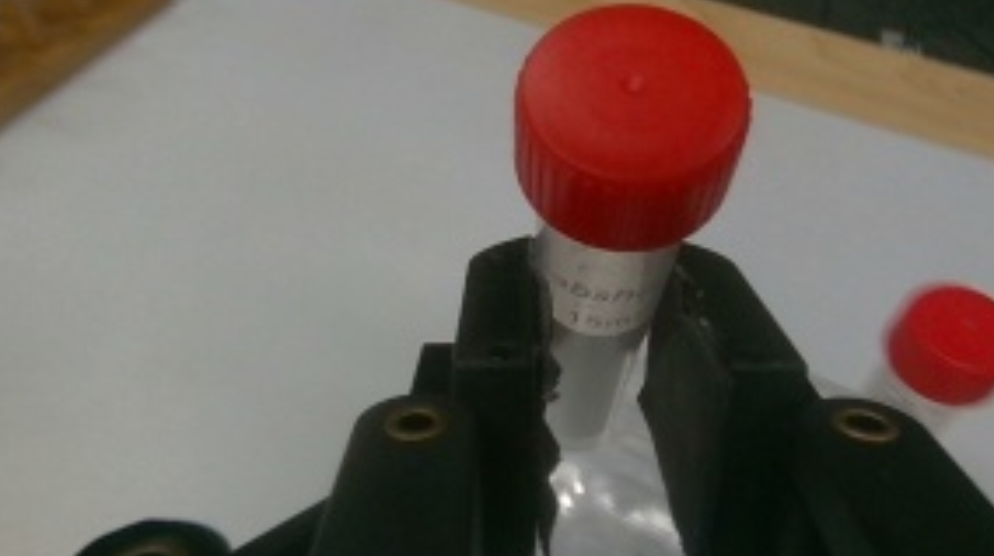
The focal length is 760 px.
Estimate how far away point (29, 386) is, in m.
0.265
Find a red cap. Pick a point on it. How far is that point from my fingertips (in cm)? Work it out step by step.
Where the fingertips would meet: at (580, 309), depth ≈ 11.2 cm
Red cap: at (631, 85), depth ≈ 6.0 cm
Forward = object depth − fingertip depth = 6.0 − 11.2 = -5.2 cm
Right of the fingertips ≈ 0.0 cm
Down from the fingertips ≈ -2.1 cm
Total distance = √(forward² + right² + down²) = √((-5.2)² + 0.0² + (-2.1)²) = 5.6 cm
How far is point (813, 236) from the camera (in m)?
0.314
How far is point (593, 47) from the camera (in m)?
0.062
